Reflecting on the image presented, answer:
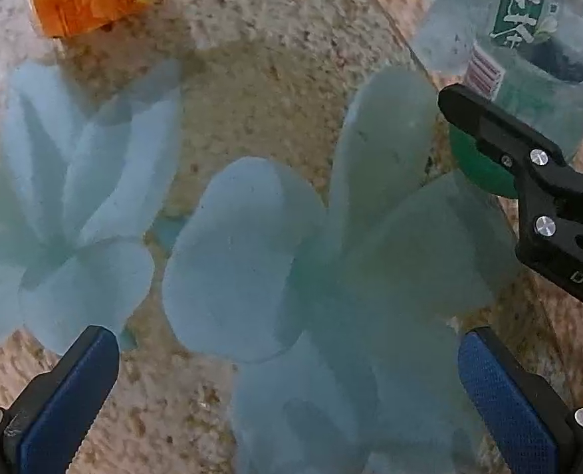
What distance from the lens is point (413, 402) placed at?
0.185m

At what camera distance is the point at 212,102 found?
18.1 centimetres

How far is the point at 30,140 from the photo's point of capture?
167 millimetres

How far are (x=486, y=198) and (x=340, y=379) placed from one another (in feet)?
0.392

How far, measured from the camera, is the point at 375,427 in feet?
0.597

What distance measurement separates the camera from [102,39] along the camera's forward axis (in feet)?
0.574

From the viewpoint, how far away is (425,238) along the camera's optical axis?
19.2cm

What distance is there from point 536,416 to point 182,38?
0.206m

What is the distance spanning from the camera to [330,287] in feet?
0.602

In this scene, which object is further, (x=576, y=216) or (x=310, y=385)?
(x=310, y=385)

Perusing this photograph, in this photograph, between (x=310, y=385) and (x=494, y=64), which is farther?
(x=310, y=385)

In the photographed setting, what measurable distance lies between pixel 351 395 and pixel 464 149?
0.413ft

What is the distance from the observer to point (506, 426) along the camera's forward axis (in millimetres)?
80

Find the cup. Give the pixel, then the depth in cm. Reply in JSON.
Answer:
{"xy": [522, 65], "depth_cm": 12.6}

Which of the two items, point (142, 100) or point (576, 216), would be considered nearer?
point (576, 216)

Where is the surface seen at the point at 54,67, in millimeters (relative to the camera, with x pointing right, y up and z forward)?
(-122, 85, 171)

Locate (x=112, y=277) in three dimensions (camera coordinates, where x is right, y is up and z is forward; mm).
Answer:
(-80, -19, 170)

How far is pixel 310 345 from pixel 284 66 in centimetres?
13.3
